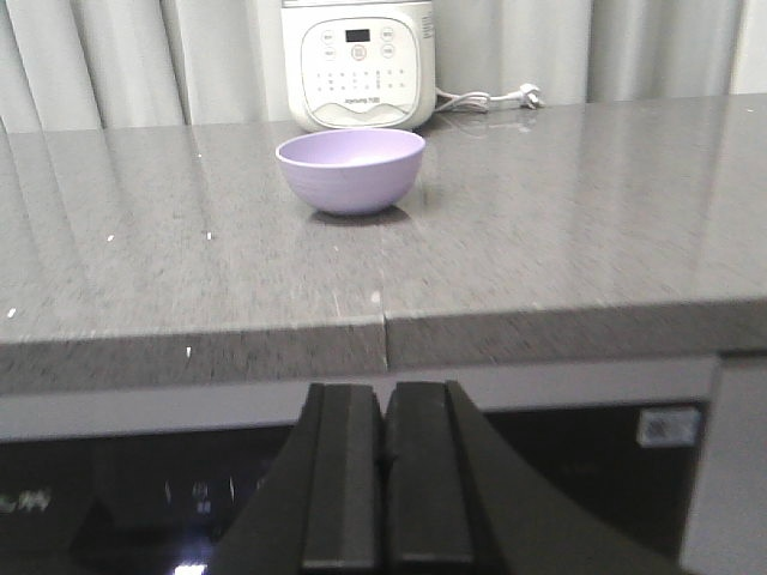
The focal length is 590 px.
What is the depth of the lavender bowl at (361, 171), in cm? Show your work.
Physical span ≈ 11.7 cm
Edges: (282, 171), (417, 171)
Span in the image = 417 - 282 = 135 px
Depth = focal length * physical span / span in the image = 590 * 11.7 / 135 = 51.1 cm
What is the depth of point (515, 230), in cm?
49.2
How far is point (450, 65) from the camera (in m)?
0.943
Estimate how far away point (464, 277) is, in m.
0.418
